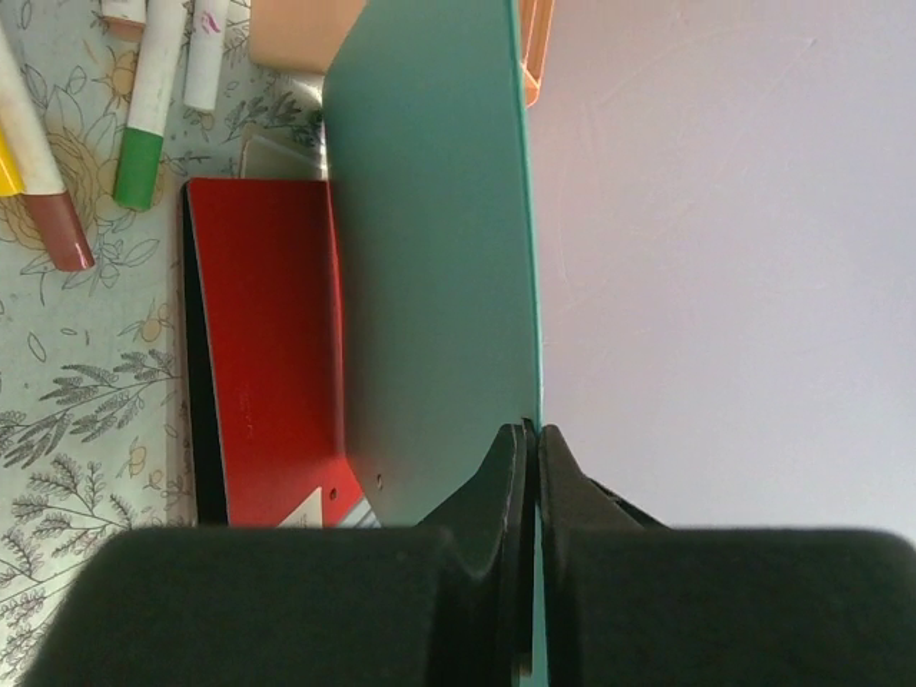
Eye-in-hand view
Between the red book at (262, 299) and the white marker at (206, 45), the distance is 12.1 cm.
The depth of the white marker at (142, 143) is 24.0 cm.
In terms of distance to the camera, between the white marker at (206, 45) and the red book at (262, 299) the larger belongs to the red book.
